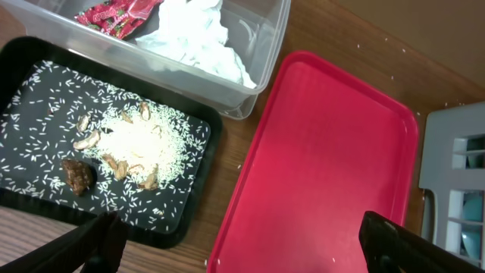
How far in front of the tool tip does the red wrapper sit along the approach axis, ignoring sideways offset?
The approach depth from the fingertips to the red wrapper is about 32.0cm.

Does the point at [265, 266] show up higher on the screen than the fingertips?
No.

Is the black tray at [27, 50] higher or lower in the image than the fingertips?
In the image, the black tray at [27, 50] appears higher than the fingertips.

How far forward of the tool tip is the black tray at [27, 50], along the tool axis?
To be level with the black tray at [27, 50], the gripper must still advance 24.9cm.

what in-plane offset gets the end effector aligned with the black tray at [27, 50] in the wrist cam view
Along its own axes, the gripper should go toward the black tray at [27, 50] by 26.9cm left and 3.6cm up.

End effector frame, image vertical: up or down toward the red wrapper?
For the jaws to point directly at the red wrapper, the camera frame direction is up.

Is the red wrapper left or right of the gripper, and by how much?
Centering the tool tip on the red wrapper calls for a sideways translation of 18.4cm left.

